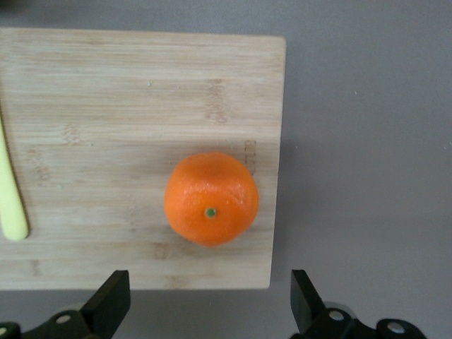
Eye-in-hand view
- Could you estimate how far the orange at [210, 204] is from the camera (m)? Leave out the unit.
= 0.192
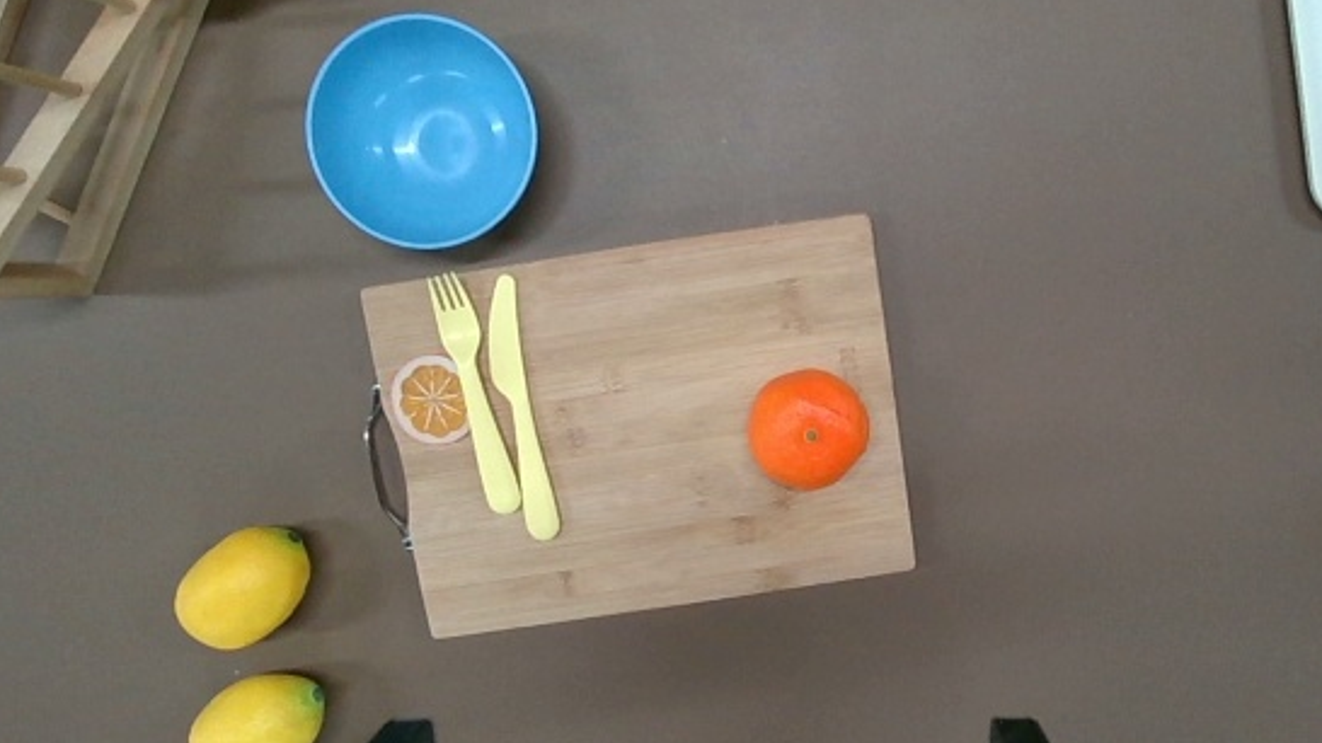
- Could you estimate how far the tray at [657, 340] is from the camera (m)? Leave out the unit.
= 0.605
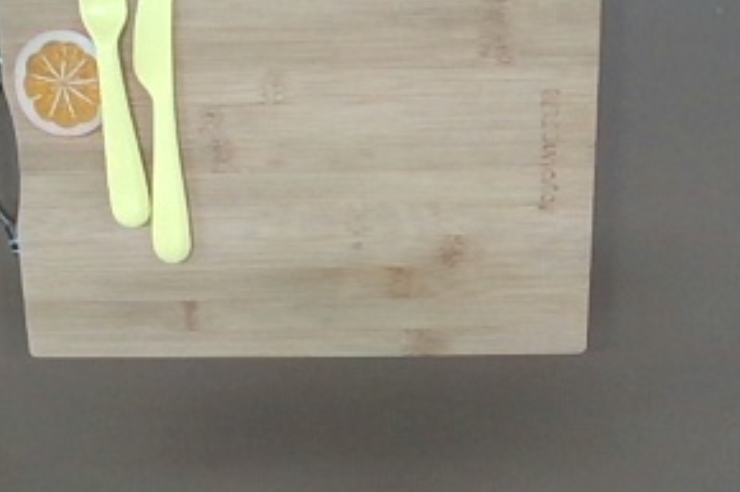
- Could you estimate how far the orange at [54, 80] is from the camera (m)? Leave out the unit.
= 0.541
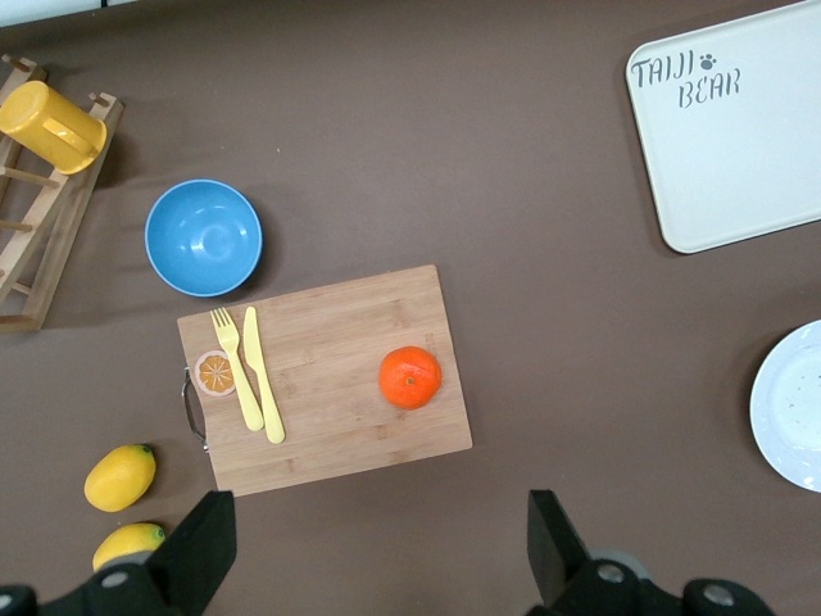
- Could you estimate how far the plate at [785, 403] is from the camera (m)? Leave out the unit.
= 0.642
